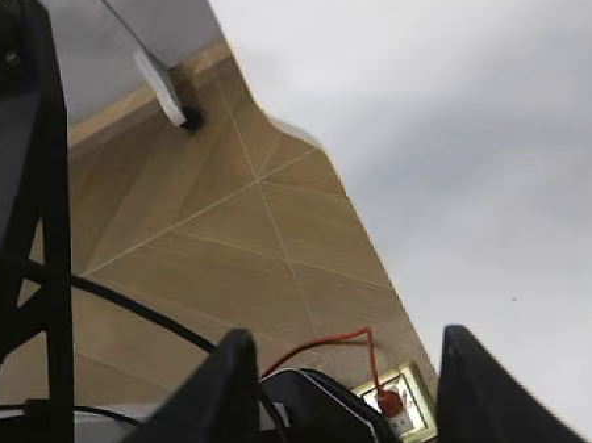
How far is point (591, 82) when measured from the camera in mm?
342

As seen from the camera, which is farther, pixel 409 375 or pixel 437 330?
pixel 409 375

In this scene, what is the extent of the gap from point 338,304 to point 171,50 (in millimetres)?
678

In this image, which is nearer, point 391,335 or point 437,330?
point 437,330

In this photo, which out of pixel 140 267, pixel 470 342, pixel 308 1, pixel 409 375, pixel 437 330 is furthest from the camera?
pixel 140 267

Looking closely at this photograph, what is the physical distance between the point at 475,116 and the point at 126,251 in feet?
3.440

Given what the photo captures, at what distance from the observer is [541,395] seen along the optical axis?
275mm

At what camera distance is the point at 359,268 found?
108.9cm

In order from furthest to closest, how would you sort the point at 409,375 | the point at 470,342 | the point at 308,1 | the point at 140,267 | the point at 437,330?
1. the point at 140,267
2. the point at 409,375
3. the point at 308,1
4. the point at 437,330
5. the point at 470,342

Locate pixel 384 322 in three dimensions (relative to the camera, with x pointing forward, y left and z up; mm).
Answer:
(1026, -143, -163)

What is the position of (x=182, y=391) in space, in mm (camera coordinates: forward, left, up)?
(94, 16, -24)

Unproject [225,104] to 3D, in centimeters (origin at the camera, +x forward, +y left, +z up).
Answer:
(140.7, 14.9, 25.0)

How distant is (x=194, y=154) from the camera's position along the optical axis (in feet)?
4.495

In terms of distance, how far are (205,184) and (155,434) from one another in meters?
1.244

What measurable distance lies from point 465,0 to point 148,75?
3.483ft

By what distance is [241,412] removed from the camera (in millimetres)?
102

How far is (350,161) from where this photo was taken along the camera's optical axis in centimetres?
37.3

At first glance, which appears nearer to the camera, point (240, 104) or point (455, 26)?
point (455, 26)

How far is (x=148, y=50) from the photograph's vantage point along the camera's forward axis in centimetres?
137.2

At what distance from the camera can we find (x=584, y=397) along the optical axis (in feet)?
0.881

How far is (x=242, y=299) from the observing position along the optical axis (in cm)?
114.7

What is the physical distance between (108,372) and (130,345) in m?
0.061

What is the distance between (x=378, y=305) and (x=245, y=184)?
0.387 metres
